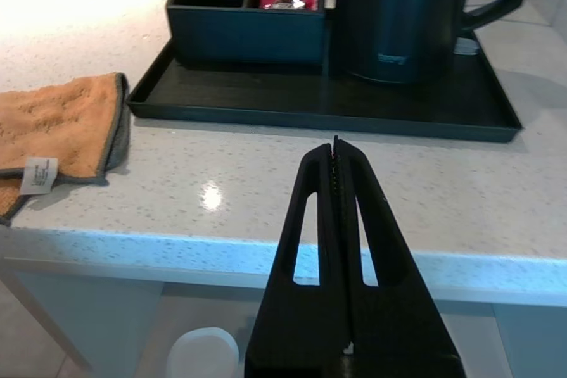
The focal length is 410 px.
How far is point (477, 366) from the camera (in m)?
0.615
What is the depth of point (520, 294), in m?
0.307
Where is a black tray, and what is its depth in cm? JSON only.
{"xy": [271, 95], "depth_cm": 40.8}
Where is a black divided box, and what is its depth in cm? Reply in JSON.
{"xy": [226, 30], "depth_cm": 42.8}
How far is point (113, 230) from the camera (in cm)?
28.5
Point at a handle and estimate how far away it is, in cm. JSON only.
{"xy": [505, 4], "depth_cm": 40.4}
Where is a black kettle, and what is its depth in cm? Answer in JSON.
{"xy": [403, 19], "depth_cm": 37.9}
